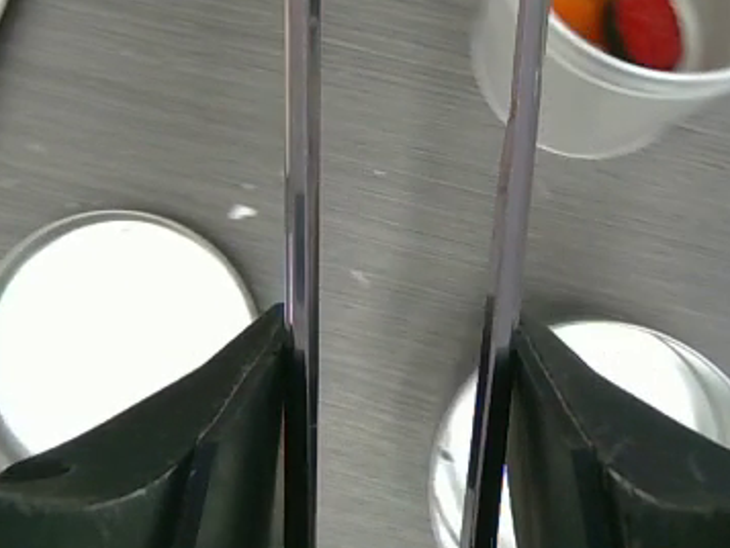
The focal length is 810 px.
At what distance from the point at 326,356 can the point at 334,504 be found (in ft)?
0.224

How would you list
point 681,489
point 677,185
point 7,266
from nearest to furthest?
point 681,489 < point 677,185 < point 7,266

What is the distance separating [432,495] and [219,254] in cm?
15.0

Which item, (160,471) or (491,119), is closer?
(160,471)

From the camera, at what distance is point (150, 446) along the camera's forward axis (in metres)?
0.084

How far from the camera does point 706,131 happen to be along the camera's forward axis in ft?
1.204

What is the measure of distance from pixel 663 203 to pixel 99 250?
268 millimetres

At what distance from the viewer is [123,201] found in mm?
391

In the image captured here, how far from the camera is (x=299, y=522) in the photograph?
0.130m

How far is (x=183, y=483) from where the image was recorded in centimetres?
7.4

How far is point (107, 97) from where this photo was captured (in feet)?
1.286

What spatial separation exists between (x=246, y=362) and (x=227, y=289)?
0.273 metres

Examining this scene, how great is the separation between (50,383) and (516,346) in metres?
0.324

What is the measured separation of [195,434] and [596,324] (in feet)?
1.006

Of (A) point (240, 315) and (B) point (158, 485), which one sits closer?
(B) point (158, 485)

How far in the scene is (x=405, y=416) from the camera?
379 millimetres

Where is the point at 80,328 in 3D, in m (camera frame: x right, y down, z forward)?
(-0.134, 0.025, 0.391)

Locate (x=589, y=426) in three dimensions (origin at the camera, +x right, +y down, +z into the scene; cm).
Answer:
(2.5, 1.7, 8.8)

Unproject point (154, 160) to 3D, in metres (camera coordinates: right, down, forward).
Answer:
(-0.101, -0.055, 0.390)

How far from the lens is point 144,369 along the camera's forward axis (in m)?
0.388

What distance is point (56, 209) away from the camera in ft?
1.293

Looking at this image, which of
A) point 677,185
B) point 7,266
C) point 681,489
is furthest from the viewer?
point 7,266

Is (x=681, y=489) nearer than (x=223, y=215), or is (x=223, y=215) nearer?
(x=681, y=489)
